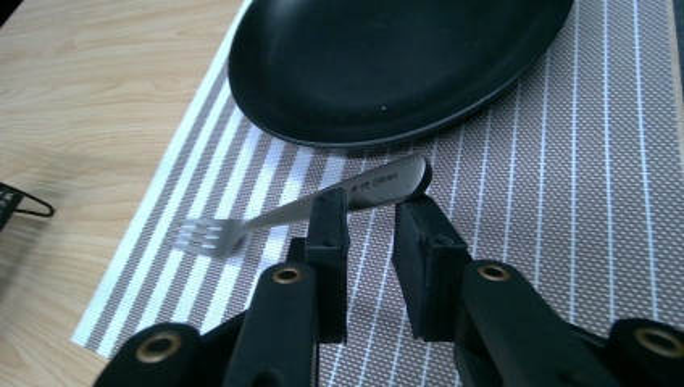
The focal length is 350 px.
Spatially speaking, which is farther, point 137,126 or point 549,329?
point 137,126

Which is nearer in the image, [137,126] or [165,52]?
[137,126]

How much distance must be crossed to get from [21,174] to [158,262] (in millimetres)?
221

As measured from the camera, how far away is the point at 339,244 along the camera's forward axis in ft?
0.251

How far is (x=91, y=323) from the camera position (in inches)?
8.57

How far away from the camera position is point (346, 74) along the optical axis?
0.735ft

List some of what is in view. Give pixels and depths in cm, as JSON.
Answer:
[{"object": "striped placemat", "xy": [565, 210], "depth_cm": 15.2}]

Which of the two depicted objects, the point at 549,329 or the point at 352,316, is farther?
the point at 352,316

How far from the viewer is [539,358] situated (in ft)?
0.160

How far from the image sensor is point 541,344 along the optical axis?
51 millimetres

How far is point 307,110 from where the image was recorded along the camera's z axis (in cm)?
21.7

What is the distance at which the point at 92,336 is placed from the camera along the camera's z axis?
0.213m

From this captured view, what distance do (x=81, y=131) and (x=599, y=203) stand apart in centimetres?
39.8

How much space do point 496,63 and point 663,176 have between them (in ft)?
0.286

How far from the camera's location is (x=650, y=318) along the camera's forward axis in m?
0.126

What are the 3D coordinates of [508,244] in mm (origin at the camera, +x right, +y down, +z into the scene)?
(74, 23, 154)

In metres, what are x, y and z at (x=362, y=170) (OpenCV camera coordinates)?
(0.012, -0.013, 0.198)

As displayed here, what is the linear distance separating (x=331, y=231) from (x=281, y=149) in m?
0.153
